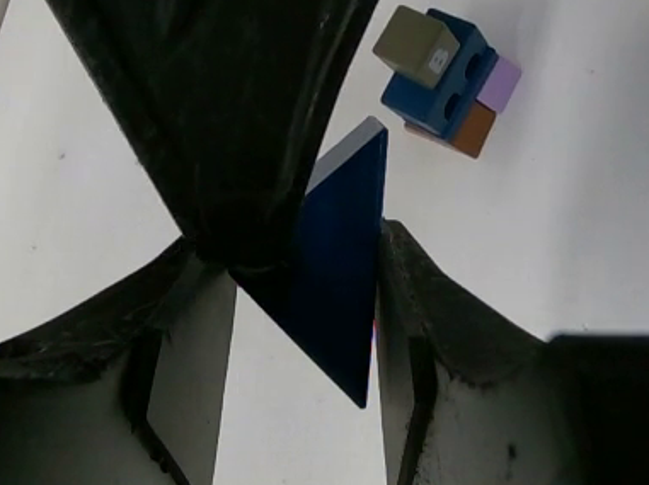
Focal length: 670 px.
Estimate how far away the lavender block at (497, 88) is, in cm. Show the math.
Real span: about 2.8 cm
Endpoints: (488, 106), (511, 64)
Span in pixels = sqrt((511 - 488)^2 + (106 - 64)^2) = 48 px
Depth = focal length * real span / span in pixels = 670 * 2.8 / 48 = 39.1 cm
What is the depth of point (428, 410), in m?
0.069
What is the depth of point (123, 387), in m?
0.068
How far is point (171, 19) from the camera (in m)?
0.084
